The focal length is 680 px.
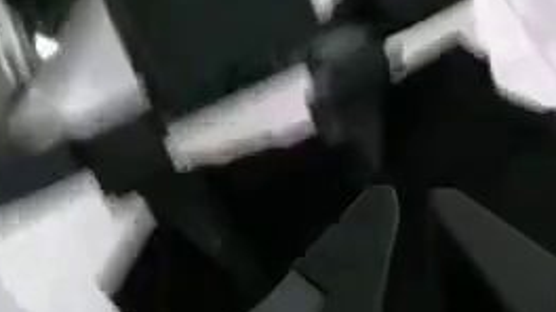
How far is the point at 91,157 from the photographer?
231 mm

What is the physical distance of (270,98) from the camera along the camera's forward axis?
1.424 feet

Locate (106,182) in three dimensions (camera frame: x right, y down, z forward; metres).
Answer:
(-0.056, 0.008, 0.233)

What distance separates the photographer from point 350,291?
0.231 ft

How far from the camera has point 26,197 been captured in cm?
22.9

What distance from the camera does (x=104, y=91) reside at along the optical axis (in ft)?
1.69

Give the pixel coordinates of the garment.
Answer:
(529, 213)

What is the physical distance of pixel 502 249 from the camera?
3.15 inches

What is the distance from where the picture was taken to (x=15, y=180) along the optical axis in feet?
0.75

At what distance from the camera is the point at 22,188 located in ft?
0.75

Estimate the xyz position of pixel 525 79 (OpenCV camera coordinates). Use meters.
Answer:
(0.138, -0.043, 0.365)
